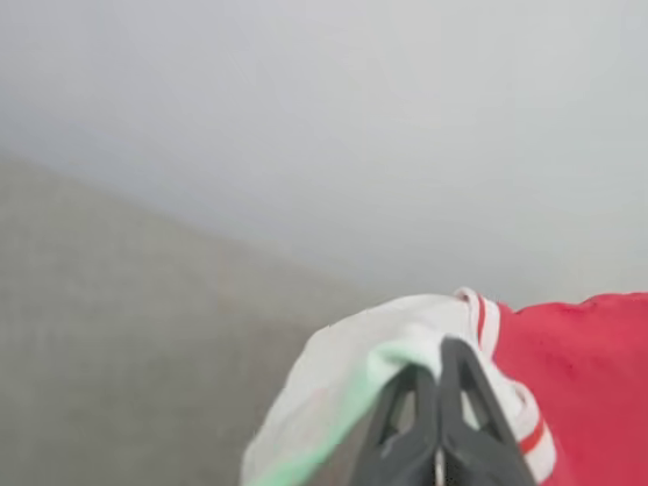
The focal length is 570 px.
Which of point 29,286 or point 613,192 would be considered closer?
point 29,286

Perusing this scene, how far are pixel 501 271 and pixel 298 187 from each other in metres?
0.256

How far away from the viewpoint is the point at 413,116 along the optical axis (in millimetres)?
483

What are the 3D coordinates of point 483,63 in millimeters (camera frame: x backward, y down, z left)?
(-453, -146, -128)

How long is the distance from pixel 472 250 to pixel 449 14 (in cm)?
25.5

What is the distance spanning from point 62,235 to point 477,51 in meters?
0.319

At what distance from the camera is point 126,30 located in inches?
16.68

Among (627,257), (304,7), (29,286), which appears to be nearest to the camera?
(29,286)

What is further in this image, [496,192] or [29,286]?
[496,192]

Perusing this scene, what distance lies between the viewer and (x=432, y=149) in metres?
0.507

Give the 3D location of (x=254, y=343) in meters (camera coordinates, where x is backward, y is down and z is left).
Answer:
(-0.321, 0.054, 0.036)

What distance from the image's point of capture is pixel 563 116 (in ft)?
1.614

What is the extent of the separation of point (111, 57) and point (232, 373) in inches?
10.13

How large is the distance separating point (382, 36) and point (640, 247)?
0.408 meters

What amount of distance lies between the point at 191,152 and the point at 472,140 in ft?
0.776

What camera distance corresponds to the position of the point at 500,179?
1.759 ft

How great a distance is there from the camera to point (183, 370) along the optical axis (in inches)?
11.13

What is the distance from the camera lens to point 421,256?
1.939ft

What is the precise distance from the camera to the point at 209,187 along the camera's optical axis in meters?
0.510

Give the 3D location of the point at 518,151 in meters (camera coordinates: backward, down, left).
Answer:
(-0.516, -0.087, -0.181)

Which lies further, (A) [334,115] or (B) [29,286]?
(A) [334,115]

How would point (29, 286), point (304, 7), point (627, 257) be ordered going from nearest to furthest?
1. point (29, 286)
2. point (304, 7)
3. point (627, 257)

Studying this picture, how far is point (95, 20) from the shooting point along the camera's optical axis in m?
0.417
